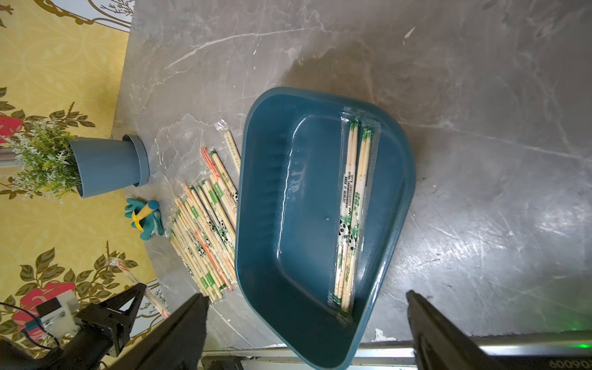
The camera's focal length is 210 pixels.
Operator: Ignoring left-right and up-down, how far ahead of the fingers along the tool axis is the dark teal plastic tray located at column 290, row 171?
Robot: 17.8 cm
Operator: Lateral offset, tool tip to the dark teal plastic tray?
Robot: 1.2 cm left
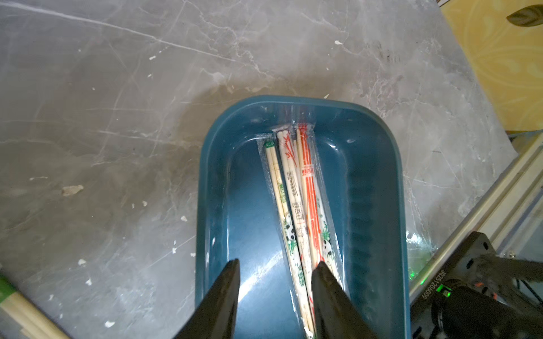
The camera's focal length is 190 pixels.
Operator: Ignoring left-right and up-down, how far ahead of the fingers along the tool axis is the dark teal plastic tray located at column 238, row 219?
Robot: 8.2 cm
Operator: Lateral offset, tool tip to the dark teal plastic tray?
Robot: 3.3 cm left
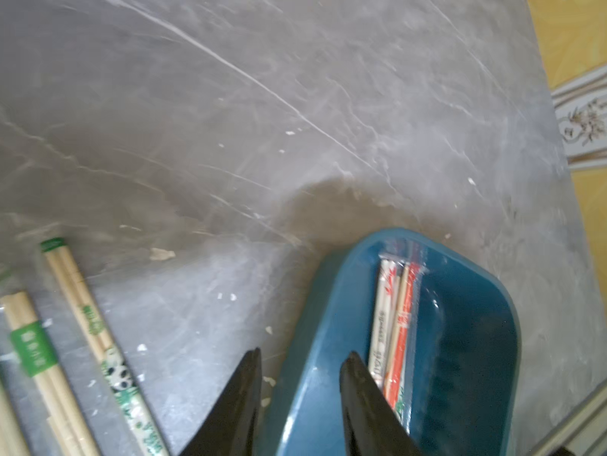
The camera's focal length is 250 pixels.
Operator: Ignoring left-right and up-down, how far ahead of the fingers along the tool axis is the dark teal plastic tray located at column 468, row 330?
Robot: 9.4 cm
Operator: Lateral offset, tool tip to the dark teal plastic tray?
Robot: 14.9 cm right
